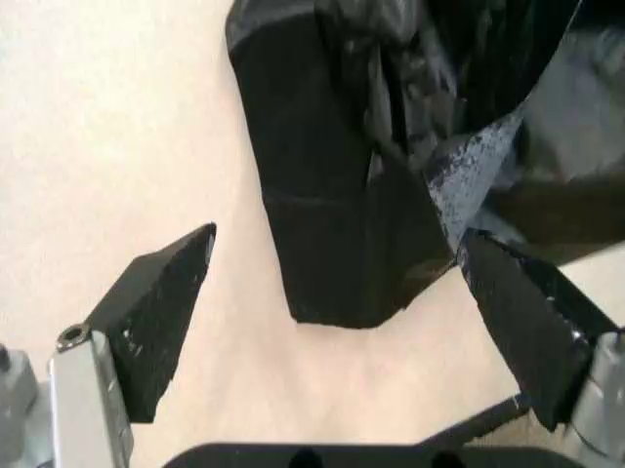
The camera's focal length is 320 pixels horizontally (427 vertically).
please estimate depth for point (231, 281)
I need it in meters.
0.338 m.
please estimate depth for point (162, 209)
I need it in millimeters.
289 mm.
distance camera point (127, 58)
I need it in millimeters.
235 mm.
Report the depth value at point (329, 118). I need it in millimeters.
252 mm.
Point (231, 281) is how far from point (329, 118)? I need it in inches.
6.6 in.
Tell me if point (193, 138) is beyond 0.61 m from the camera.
No.
